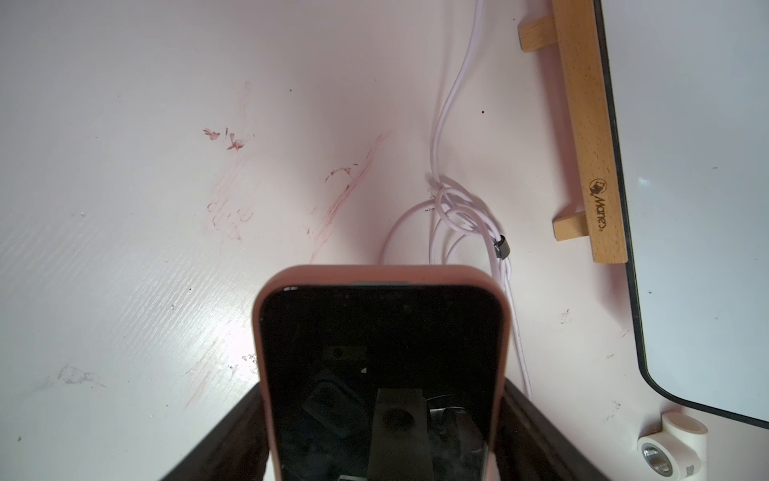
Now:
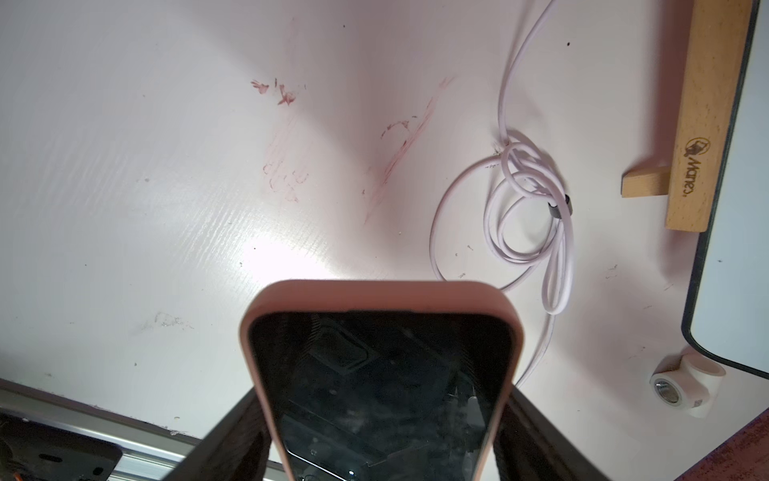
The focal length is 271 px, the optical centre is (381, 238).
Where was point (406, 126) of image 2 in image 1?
[348, 172]
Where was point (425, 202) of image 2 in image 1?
[370, 243]
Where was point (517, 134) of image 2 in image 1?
[449, 180]
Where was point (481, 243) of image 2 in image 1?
hidden
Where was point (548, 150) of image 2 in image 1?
[480, 196]
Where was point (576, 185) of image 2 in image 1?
[511, 228]
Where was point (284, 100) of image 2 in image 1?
[233, 146]
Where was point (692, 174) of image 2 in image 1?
[601, 211]
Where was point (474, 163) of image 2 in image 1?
[413, 206]
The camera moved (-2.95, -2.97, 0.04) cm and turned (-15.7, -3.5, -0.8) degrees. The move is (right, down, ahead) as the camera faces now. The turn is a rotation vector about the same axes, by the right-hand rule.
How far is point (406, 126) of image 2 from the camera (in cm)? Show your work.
Match in image 1: (348, 172)
Lens distortion: small
Without the rotation = (348, 172) rotated by (15.7, 3.5, 0.8) degrees = (364, 86)
Parallax in x = 364 - 406 = -42 px
Pixels from centre = 364 - 381 = -17 px
Depth = (focal length × move right - pixels from centre × move ahead) / parallax = (271 × (-2.95) - (-17) × 0.04) / (-42) = (-799.45 - (-0.68)) / (-42) = -798.77 / (-42) = 19.0 cm
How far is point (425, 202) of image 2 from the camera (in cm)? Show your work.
Match in image 1: (370, 243)
Lens distortion: small
Without the rotation = (370, 243) rotated by (15.7, 3.5, 0.8) degrees = (387, 167)
Parallax in x = 387 - 425 = -38 px
Pixels from centre = 387 - 381 = 6 px
Depth = (focal length × move right - pixels from centre × move ahead) / parallax = (271 × (-2.95) - 6 × 0.04) / (-38) = (-799.45 - 0.24) / (-38) = -799.69 / (-38) = 21.0 cm
